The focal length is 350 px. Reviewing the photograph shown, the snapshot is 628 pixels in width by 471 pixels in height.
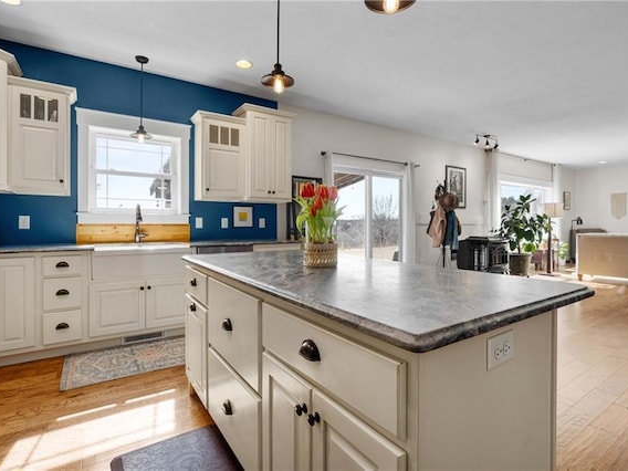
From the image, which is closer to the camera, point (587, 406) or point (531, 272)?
point (587, 406)

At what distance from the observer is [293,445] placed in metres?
1.07

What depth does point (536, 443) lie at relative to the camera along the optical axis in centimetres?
104

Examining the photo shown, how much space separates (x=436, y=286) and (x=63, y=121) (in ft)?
10.9

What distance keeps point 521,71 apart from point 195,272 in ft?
12.3

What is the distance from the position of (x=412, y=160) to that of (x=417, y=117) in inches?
39.8

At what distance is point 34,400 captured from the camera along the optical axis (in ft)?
7.03

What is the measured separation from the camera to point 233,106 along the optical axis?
411 cm

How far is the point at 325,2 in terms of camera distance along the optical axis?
2.46 meters

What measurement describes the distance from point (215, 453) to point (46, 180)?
2640 millimetres

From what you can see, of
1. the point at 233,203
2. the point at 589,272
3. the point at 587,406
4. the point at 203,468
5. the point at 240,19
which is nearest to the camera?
the point at 203,468

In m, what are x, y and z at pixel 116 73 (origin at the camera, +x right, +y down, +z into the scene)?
(-1.98, -1.62, 3.44)

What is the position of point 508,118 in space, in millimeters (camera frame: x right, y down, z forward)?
(2839, -1709, 5161)

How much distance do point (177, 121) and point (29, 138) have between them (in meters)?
1.36

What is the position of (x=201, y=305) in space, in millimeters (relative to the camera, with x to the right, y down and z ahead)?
(-610, 381, 1871)

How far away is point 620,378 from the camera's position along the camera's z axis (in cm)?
249

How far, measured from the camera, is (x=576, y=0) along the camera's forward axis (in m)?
2.48

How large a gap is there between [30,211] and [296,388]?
327cm

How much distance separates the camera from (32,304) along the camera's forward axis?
2664 millimetres

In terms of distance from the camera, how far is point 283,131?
13.4 ft

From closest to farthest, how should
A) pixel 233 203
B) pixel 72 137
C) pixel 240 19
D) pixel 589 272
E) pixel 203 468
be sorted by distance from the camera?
pixel 203 468, pixel 240 19, pixel 72 137, pixel 233 203, pixel 589 272

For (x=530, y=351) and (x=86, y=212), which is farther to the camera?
(x=86, y=212)

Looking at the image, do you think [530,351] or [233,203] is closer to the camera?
[530,351]
